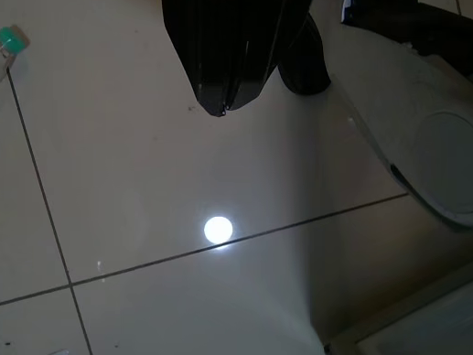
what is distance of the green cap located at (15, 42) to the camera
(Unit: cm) 40.6
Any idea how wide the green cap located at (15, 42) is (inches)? 1.2
